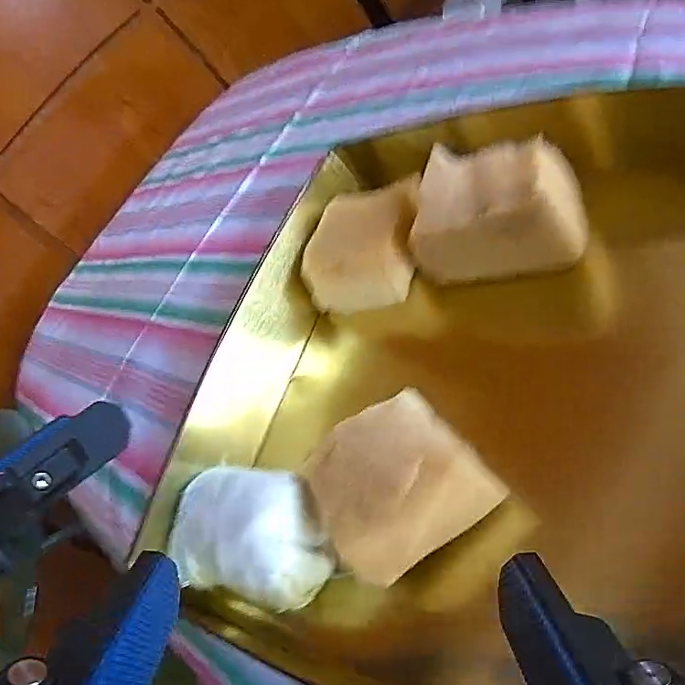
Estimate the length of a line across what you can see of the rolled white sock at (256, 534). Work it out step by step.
Actual size ≈ 5.4 cm
Edges: (239, 596), (274, 471)
Apparent size = √((274 - 239)² + (596 - 471)²) = 130 px
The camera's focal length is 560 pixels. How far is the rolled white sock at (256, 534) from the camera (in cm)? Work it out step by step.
Distance = focal length · actual size / apparent size = 560 · 5.4 / 130 = 23.3 cm
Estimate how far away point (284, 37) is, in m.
0.860
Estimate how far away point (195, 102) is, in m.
0.796
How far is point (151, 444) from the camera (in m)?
0.358
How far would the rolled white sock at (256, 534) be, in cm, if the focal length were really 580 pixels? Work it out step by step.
Distance = focal length · actual size / apparent size = 580 · 5.4 / 130 = 24.1 cm
